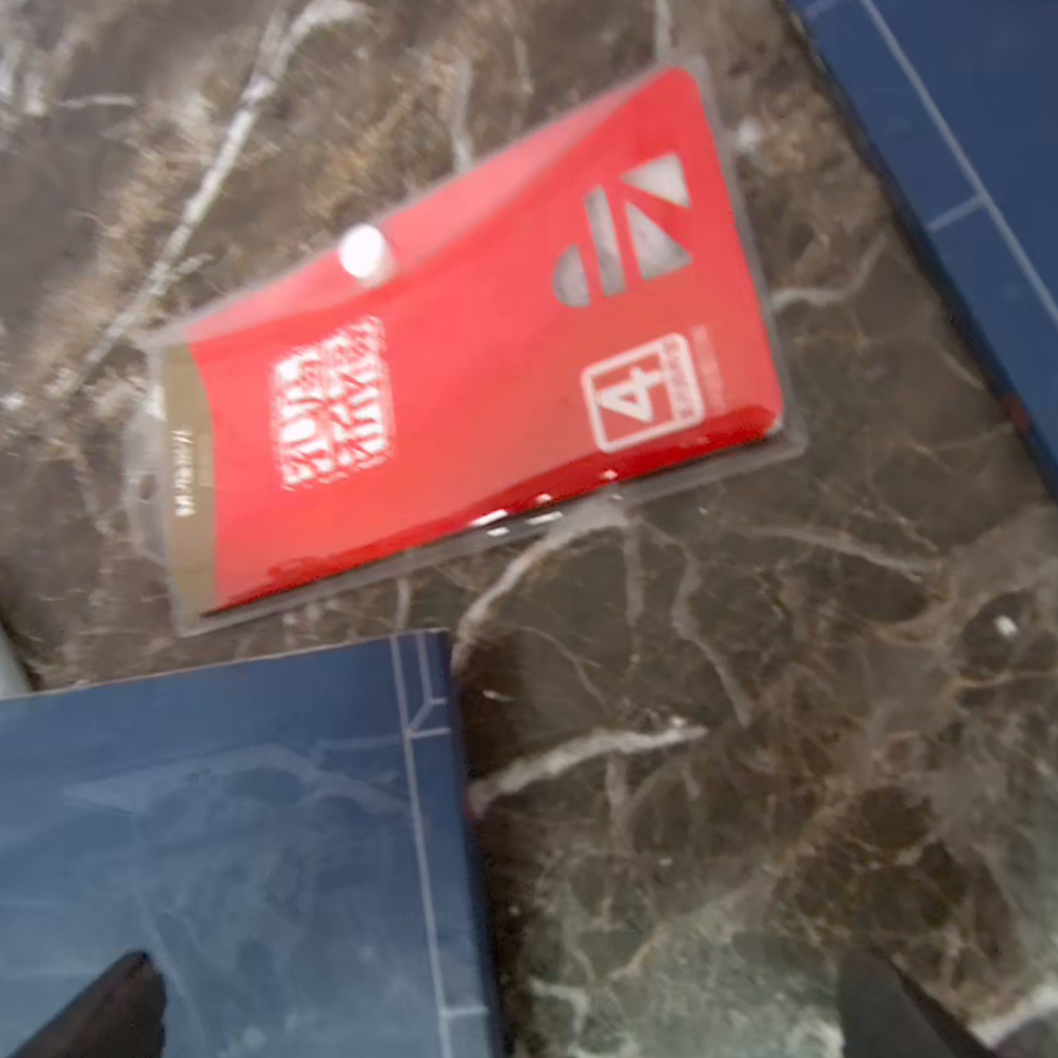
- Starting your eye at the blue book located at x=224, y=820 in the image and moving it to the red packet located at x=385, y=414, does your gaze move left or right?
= right
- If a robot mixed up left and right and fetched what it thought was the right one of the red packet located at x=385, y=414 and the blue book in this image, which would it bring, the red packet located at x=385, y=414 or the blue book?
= the blue book
